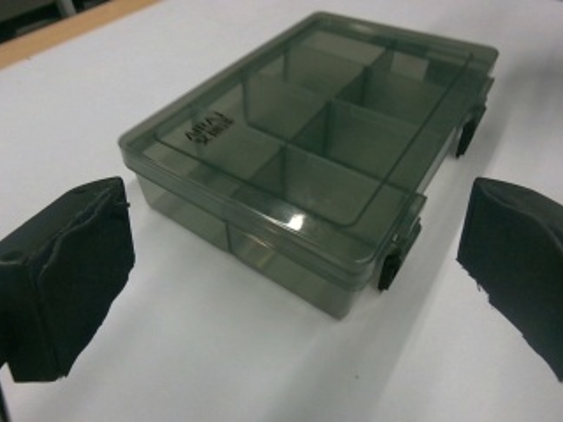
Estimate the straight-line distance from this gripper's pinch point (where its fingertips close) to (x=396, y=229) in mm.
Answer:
67

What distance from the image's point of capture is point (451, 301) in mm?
180

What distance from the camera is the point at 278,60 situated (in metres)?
0.267

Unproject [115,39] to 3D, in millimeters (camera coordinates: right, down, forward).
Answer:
(-161, -166, 364)

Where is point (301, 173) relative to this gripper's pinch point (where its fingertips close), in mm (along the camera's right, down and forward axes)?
(8, -15, 86)

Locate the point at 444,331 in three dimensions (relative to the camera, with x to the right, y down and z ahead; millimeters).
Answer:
(72, 53, 170)

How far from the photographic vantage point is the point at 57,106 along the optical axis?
285 millimetres

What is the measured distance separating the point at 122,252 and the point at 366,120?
0.163 meters

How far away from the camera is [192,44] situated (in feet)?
1.168

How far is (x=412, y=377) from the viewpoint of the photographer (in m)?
0.157

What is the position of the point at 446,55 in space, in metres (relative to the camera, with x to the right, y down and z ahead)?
(0.109, -0.103, 0.255)

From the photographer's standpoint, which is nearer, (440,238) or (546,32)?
(440,238)

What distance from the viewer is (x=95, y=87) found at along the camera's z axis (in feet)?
1.000

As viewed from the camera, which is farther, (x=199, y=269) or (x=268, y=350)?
(x=199, y=269)

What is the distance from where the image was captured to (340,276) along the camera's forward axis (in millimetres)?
145

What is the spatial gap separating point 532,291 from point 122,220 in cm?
8.7

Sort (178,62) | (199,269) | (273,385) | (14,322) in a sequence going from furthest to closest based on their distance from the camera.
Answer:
1. (178,62)
2. (199,269)
3. (273,385)
4. (14,322)

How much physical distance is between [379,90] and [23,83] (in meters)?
0.283

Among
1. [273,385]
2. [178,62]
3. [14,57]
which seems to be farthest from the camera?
[14,57]

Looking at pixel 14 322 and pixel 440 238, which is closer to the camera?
pixel 14 322

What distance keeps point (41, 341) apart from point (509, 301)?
8.9cm

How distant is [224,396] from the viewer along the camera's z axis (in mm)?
150

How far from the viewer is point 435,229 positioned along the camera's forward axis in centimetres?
21.0

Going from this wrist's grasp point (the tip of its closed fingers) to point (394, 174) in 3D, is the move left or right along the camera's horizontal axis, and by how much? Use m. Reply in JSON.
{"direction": "right", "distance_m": 0.048}

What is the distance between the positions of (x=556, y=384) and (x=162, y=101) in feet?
0.948

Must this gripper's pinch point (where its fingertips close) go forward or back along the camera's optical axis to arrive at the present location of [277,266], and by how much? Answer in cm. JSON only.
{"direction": "forward", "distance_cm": 6.8}

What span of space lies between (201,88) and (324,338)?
6.03 inches
